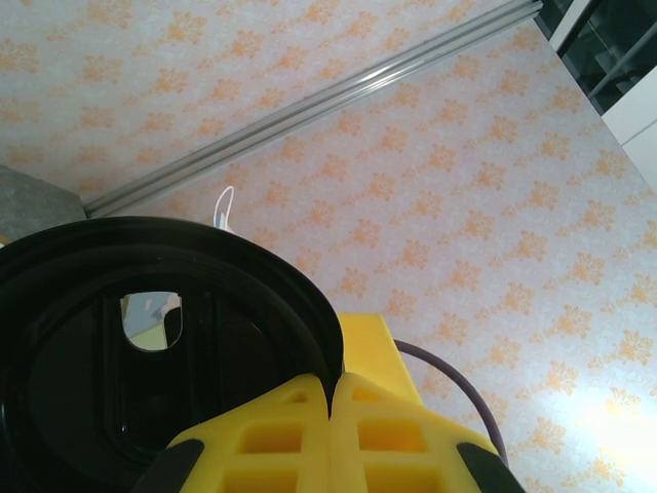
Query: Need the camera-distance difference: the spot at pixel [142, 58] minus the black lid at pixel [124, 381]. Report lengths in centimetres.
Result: 43.3 centimetres
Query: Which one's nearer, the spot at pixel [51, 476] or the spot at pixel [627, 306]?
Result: the spot at pixel [51, 476]
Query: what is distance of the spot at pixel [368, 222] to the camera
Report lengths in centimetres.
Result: 75.0 centimetres
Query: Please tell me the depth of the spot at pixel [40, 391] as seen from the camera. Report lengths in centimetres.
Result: 9.6 centimetres
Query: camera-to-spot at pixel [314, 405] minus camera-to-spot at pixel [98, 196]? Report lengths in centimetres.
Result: -71.0 centimetres
